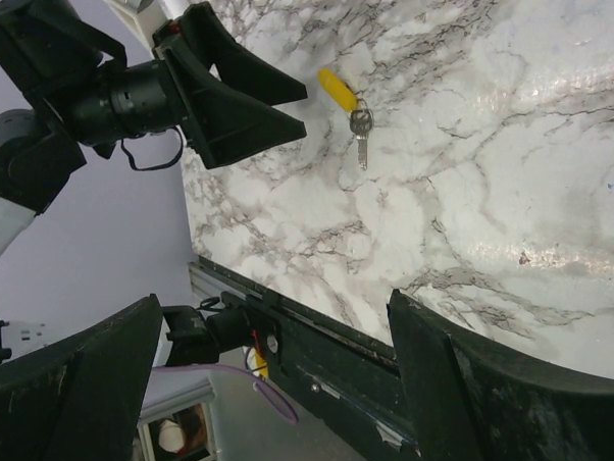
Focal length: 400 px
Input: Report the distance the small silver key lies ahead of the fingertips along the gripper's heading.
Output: 23.4 cm along the approach axis.
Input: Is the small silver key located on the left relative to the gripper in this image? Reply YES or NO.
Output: NO
